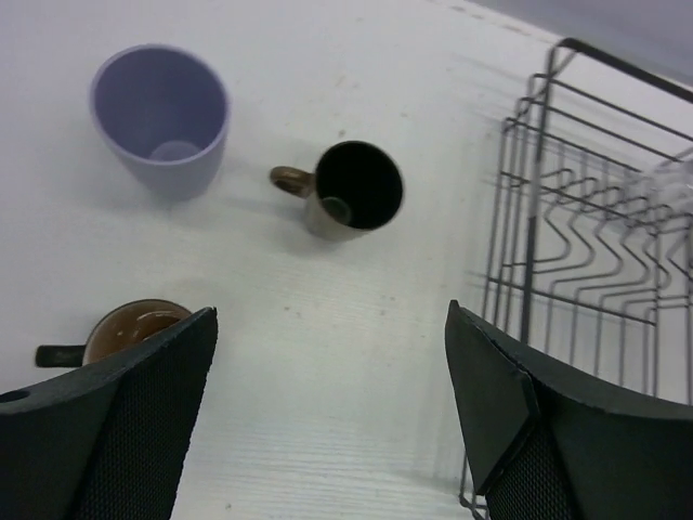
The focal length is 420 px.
### is the surface at (644, 139) more distant from the lens than the surface at (367, 276)
yes

### Could you estimate how far the surface at (316, 482) is from the camera?
The surface at (316, 482) sits about 33.3 centimeters away.

### distance camera the surface at (533, 140)
Depth: 45.8 centimeters.

### What's the 3D distance the surface at (367, 276) to the surface at (644, 139)?
They're about 40.4 centimeters apart.

### Check whether the surface at (33, 51) lies at a greater depth than the surface at (552, 272).
no

